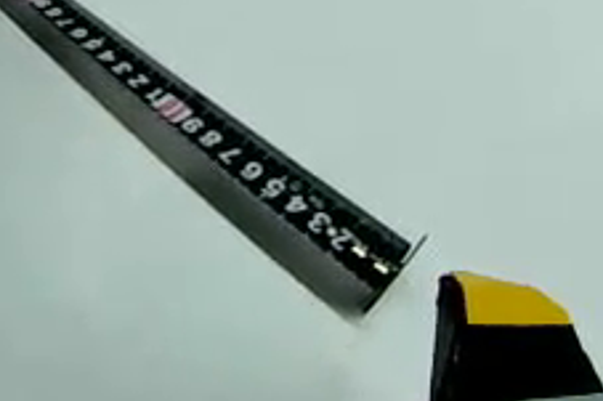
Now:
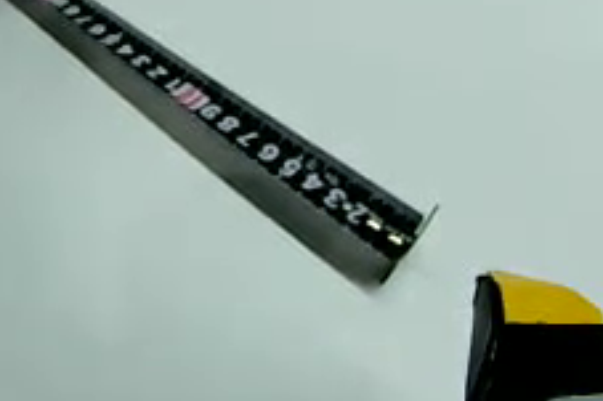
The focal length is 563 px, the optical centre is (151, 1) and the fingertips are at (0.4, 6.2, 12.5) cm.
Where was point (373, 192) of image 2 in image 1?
[359, 218]
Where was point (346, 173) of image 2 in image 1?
[332, 197]
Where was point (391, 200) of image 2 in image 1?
[378, 227]
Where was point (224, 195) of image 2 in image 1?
[205, 212]
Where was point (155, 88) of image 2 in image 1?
[135, 98]
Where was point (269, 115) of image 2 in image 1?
[254, 132]
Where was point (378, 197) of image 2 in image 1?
[365, 223]
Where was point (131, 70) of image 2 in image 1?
[112, 77]
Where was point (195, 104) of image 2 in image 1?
[176, 117]
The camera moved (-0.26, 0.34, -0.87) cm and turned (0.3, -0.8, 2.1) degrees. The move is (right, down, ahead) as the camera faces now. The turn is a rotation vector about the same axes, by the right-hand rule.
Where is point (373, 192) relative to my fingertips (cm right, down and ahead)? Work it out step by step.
Match in image 1: (359, 218)
Lens distortion: large, but it has little effect on this depth
Corrected for the turn = (359, 218) rotated by (-0.3, 0.8, -2.1) degrees = (376, 215)
Disparity in y = 215 − 192 = 23 px
Pixels from centre = 215 − 1 = 214 px
Depth = (focal length × move down − pixels from centre × move ahead) / disparity = (563 × 0.34 − 214 × (-0.87)) / 23 = (191.42 − (-186.18)) / 23 = 377.6 / 23 = 16.4 cm
Right of the camera ≈ 7.1 cm
Down from the camera ≈ 6.2 cm
Offset = (right, down, depth) − fingertips = (7.1, 6.2, 16.4) − (0.4, 6.2, 12.5) = (6.7, 0.0, 3.9) cm
Between the fingers? no
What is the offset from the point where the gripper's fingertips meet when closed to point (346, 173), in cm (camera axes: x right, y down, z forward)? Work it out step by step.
Match in image 1: (332, 197)
Lens distortion: large, but it has little effect on this depth
Corrected for the turn = (332, 197) rotated by (-0.3, 0.8, -2.1) degrees = (348, 194)
Disparity in y = 194 − 173 = 21 px
Pixels from centre = 194 − 1 = 193 px
Depth = (focal length × move down − pixels from centre × move ahead) / disparity = (563 × 0.34 − 193 × (-0.87)) / 21 = (191.42 − (-167.91)) / 21 = 359.33 / 21 = 17.1 cm
Right of the camera ≈ 6.4 cm
Down from the camera ≈ 5.7 cm
Offset = (right, down, depth) − fingertips = (6.4, 5.7, 17.1) − (0.4, 6.2, 12.5) = (6.0, -0.5, 4.6) cm
Between the fingers? no
